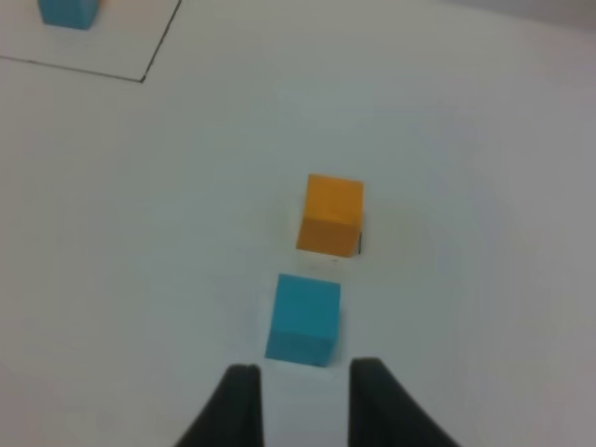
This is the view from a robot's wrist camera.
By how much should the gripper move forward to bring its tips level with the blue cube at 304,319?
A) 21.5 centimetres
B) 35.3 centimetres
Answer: A) 21.5 centimetres
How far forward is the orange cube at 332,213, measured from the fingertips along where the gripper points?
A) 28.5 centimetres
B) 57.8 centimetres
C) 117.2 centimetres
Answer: A) 28.5 centimetres
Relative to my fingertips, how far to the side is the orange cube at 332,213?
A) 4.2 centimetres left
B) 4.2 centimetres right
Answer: B) 4.2 centimetres right
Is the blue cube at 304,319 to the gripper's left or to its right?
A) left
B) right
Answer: B) right
